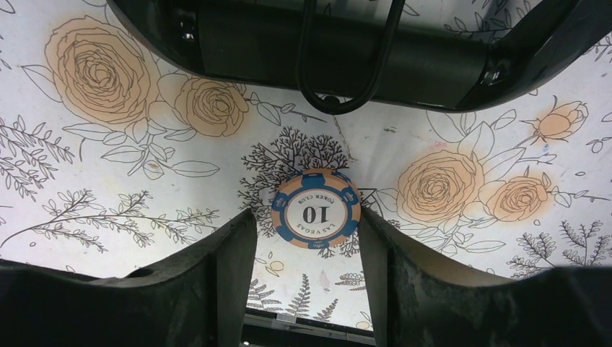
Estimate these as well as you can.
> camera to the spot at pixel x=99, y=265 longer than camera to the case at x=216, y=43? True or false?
True
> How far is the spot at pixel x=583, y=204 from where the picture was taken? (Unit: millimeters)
Approximately 151 millimeters
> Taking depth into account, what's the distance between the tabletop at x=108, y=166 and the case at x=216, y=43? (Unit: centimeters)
Approximately 8 centimeters
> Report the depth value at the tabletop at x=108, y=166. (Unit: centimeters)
Approximately 14 centimeters
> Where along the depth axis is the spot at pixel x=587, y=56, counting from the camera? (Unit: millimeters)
Approximately 117 millimeters
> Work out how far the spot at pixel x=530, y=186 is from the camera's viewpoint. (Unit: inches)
Approximately 6 inches
